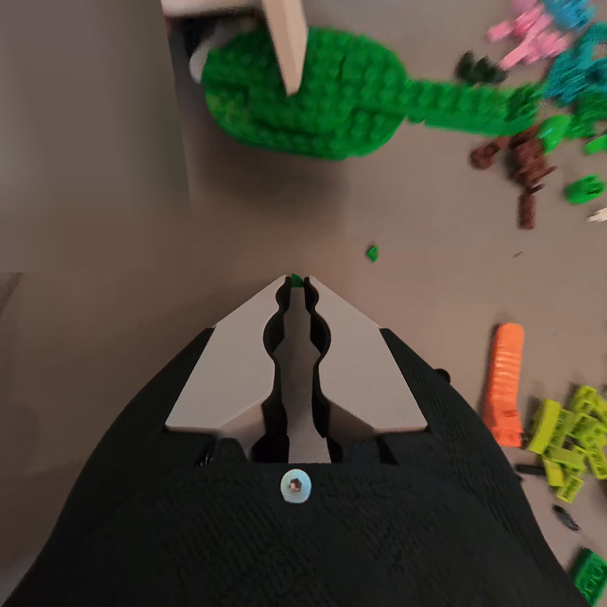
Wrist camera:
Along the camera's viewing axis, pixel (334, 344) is 3.5 inches out.
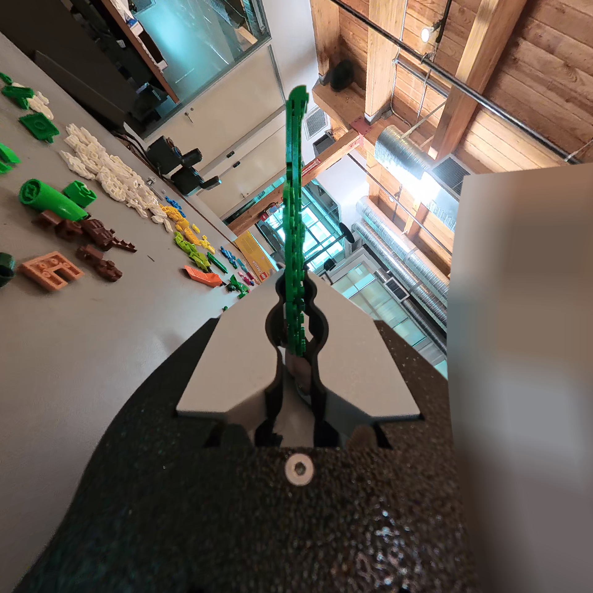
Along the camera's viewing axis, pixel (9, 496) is 2.7 inches out.
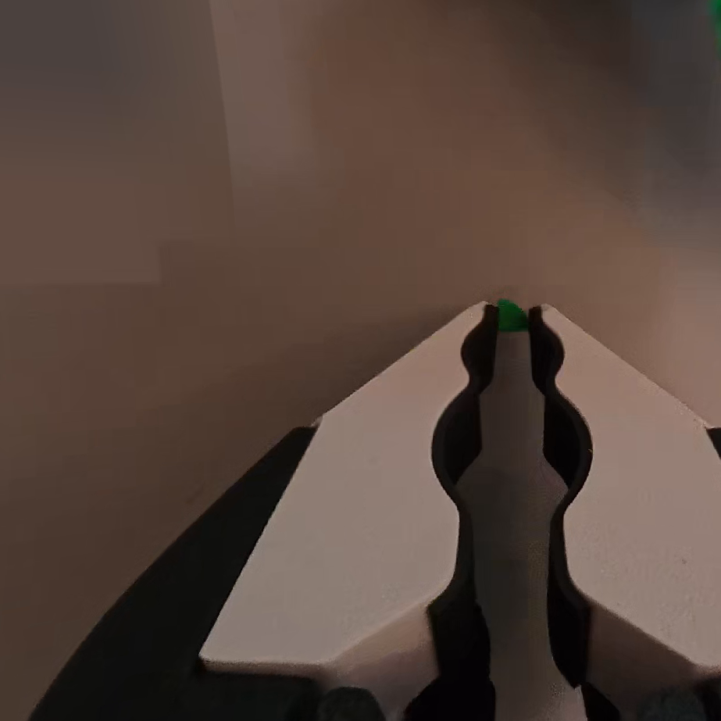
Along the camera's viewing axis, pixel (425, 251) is 6.6 inches out.
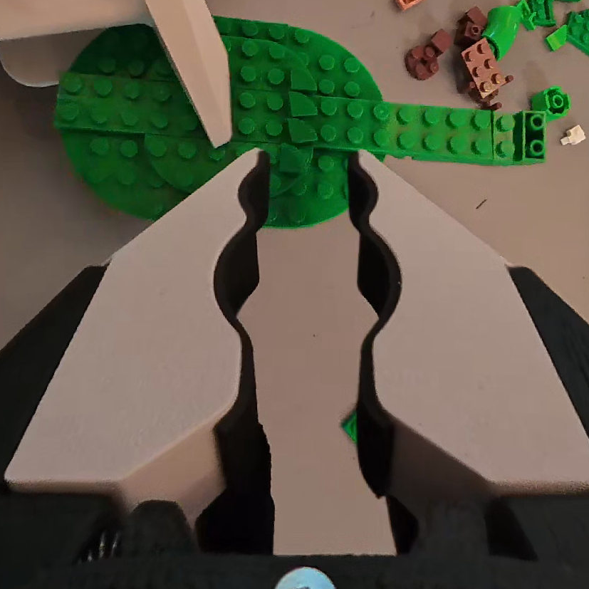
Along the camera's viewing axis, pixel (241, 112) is 6.3 inches out.
